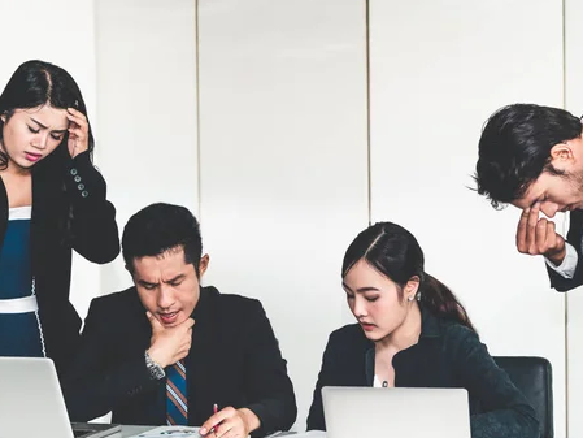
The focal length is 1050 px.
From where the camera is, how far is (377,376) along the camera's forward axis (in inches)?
103

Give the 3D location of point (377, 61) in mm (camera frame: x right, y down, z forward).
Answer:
(329, -603, 4036)

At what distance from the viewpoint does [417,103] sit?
400 cm

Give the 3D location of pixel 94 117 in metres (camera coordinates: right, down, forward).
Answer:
(-0.81, -0.42, 4.36)

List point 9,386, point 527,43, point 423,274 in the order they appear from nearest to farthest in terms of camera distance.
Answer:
point 9,386 < point 423,274 < point 527,43

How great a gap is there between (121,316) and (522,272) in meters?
1.70

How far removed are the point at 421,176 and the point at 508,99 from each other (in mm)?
431

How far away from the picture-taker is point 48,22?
13.2ft

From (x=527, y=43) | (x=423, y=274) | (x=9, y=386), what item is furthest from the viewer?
(x=527, y=43)

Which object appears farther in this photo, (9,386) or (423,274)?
(423,274)

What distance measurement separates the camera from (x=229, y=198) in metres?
4.20

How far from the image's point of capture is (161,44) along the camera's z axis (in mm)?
4290

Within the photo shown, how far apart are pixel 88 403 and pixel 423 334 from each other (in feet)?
2.73

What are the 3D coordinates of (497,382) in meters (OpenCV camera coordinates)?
(0.47, 0.37, 2.38)

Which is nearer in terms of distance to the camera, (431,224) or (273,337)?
(273,337)

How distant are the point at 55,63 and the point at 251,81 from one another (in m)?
0.76

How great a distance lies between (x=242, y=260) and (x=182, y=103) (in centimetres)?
68

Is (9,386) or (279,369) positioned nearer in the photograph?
(9,386)

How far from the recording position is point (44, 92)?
2751 millimetres

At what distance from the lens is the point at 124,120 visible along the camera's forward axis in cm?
433

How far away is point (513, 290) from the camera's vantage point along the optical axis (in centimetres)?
390

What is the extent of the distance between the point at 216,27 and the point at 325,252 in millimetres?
1001

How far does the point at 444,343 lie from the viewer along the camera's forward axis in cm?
253
